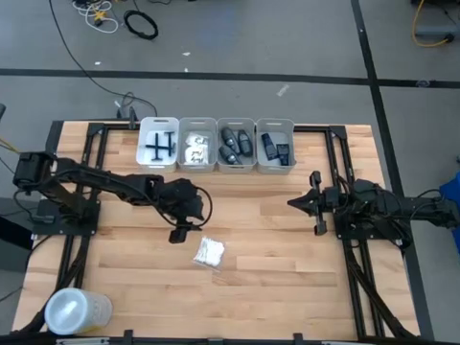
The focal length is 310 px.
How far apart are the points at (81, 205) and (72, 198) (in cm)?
4.6
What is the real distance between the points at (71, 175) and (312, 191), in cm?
63.0
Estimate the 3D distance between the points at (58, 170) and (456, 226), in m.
1.091
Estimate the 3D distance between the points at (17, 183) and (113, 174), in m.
0.204
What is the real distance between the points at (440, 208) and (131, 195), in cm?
83.7
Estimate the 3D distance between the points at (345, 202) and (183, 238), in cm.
46.1
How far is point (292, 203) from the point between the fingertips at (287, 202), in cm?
1.5
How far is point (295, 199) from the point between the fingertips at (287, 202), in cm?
2.3
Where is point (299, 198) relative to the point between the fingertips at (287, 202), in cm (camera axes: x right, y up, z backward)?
3.1, 1.2, 0.8
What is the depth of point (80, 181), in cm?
70.0
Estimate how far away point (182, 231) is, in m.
0.846
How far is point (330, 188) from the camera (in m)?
0.814
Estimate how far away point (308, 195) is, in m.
0.873
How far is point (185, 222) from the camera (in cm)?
86.7
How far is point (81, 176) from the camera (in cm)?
69.4
